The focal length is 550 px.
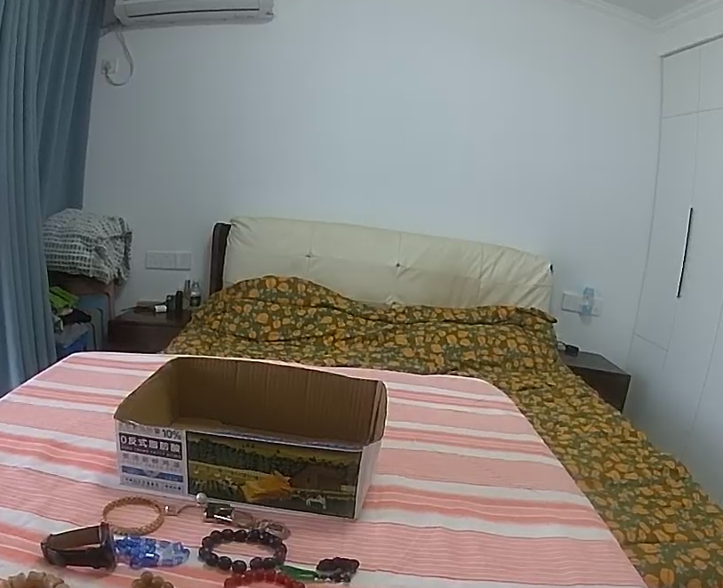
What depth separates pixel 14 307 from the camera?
1.841m

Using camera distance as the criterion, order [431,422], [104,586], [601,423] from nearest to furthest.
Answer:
[104,586] < [431,422] < [601,423]

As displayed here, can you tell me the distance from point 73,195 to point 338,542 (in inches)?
111.20

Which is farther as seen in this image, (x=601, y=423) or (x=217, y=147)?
(x=217, y=147)

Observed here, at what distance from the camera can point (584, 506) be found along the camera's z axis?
0.607m

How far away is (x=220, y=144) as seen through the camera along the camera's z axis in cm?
275.7

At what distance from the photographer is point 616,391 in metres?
2.658

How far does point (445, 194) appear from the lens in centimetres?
282.6

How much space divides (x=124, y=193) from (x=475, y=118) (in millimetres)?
1906

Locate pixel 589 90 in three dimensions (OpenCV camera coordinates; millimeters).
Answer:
(1283, -1223, 2785)

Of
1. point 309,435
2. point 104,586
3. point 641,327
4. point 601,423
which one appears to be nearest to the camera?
point 104,586

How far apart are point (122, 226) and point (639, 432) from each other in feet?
8.554

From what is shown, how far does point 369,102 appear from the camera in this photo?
2753 mm

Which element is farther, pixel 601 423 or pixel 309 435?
pixel 601 423

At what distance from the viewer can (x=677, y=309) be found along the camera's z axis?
256.0 cm

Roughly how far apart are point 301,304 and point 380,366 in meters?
0.522

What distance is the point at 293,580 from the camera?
414 millimetres

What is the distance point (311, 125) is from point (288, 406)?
229.0 cm

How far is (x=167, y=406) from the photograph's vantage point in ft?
2.294

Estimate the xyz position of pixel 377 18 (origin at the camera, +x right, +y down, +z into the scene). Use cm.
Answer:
(11.6, -150.8, 268.7)

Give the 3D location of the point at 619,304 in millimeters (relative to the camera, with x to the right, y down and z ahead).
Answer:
(1501, -10, 2954)

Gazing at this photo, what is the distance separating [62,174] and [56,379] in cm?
216.5

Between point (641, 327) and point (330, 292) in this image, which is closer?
point (330, 292)
